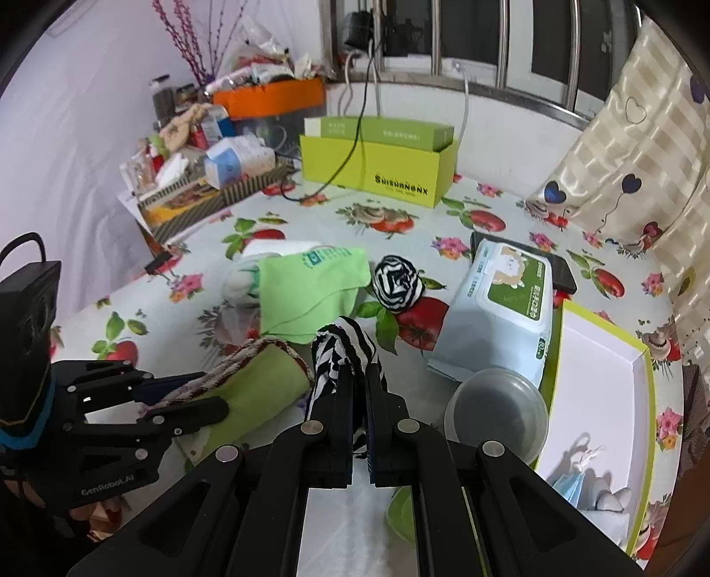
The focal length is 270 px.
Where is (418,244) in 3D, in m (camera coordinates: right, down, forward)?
(0.083, -0.074, 0.345)

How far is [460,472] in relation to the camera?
0.063m

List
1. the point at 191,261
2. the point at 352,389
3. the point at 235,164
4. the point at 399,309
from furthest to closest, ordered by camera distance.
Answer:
1. the point at 235,164
2. the point at 191,261
3. the point at 399,309
4. the point at 352,389

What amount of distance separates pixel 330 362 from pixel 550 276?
0.715ft

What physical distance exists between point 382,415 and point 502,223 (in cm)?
42.8

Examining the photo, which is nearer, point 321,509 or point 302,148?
point 321,509

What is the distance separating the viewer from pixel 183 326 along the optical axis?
0.861ft

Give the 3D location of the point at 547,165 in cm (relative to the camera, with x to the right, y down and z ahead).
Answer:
(37.1, -26.2, 37.7)

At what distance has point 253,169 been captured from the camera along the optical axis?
1.653 ft

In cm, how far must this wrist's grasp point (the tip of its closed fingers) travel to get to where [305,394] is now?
9.8

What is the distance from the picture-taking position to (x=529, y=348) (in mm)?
168

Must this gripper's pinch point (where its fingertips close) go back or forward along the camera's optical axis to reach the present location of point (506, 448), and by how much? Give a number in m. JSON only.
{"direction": "back", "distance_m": 0.067}

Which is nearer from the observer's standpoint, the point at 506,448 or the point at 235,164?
the point at 506,448

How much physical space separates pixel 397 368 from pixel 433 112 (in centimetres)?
52.3

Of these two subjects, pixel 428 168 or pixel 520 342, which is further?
pixel 428 168

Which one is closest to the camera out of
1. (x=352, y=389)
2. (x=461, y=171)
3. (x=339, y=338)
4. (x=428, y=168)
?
(x=352, y=389)

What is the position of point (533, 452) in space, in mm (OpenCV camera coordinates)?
(106, 89, 117)

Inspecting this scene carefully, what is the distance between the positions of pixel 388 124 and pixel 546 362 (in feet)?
1.262

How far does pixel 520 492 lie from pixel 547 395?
0.170 m

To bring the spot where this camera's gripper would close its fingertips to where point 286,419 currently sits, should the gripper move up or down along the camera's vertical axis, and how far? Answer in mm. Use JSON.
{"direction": "down", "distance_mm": 56}

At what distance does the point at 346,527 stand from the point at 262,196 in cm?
50.3

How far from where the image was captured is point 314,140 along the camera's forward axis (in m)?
0.432

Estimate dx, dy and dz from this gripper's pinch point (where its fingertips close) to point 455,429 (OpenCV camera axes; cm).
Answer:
(5.6, 3.6, 0.6)

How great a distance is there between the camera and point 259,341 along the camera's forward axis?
190mm

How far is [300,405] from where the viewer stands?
206 mm

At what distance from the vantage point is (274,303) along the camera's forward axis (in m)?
0.225

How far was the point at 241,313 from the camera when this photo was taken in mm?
268
